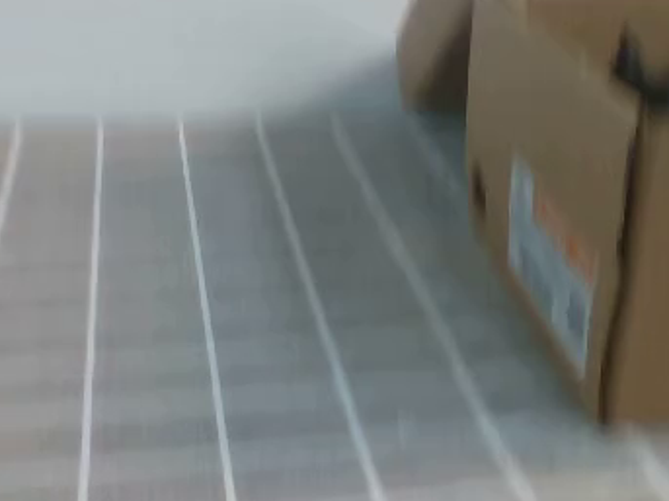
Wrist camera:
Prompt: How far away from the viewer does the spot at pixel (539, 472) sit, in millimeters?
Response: 400 millimeters

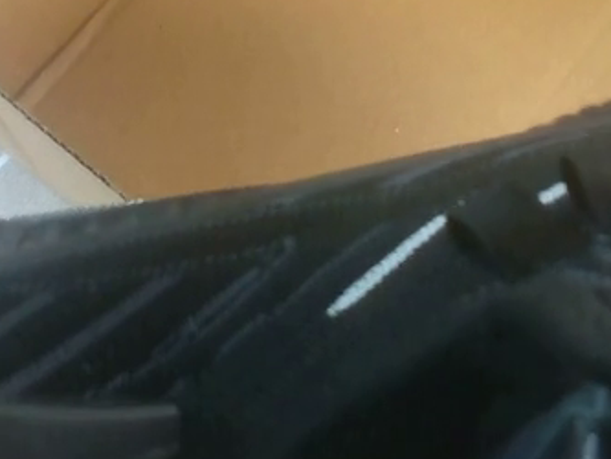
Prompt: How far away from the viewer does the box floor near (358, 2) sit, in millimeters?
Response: 400 millimeters

